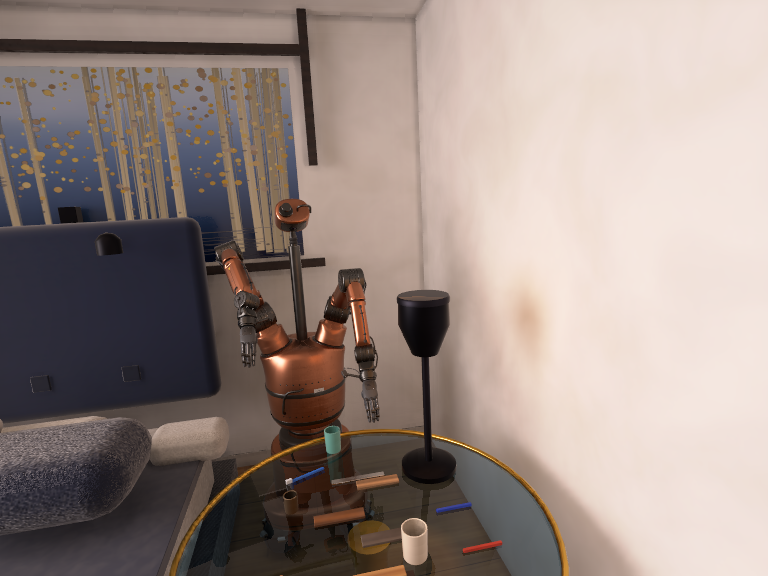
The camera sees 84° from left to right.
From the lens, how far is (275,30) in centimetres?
235.0

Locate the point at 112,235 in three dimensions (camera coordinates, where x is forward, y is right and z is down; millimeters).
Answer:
(1853, -1174, -227)

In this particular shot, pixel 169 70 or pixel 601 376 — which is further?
pixel 169 70

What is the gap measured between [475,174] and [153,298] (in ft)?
5.366

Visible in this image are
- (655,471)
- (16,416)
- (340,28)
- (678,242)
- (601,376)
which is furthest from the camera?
(340,28)

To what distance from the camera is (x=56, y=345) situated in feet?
6.713

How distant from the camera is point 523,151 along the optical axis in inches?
57.47

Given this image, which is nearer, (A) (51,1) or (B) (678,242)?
(B) (678,242)

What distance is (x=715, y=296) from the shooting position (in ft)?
2.710

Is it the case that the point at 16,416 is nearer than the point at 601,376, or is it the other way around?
the point at 601,376

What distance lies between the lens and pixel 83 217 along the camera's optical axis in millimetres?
2254

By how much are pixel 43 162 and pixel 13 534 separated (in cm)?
171.9

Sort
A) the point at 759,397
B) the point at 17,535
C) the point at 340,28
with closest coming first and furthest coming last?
1. the point at 759,397
2. the point at 17,535
3. the point at 340,28

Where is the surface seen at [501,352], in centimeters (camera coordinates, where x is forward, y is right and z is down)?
(176.2, 48.3, 26.5)

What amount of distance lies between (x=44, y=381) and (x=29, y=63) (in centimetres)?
159.0

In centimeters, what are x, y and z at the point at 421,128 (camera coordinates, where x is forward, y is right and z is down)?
(255.4, 22.4, -95.1)

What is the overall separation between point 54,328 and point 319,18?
210.5 centimetres

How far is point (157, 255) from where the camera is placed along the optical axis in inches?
81.22

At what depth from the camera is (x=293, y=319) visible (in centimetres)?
266.0

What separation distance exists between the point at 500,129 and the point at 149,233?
1.646 metres

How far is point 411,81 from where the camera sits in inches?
100.08

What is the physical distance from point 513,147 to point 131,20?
82.14 inches

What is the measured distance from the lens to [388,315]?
9.118ft
